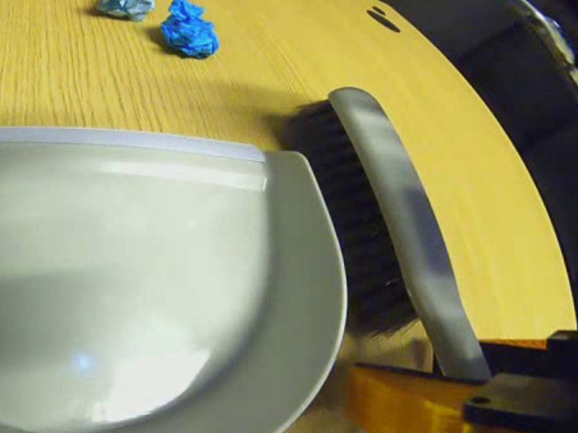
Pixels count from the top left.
Pixel (x=120, y=363) has a depth from the camera of 4.9 in.
Given pixel (x=188, y=171) and pixel (x=56, y=151), the farther one from the lens is pixel (x=188, y=171).
The real-world distance between pixel (x=0, y=281) and the grey dustpan @ (x=72, y=282) is approximately 1.0 in.
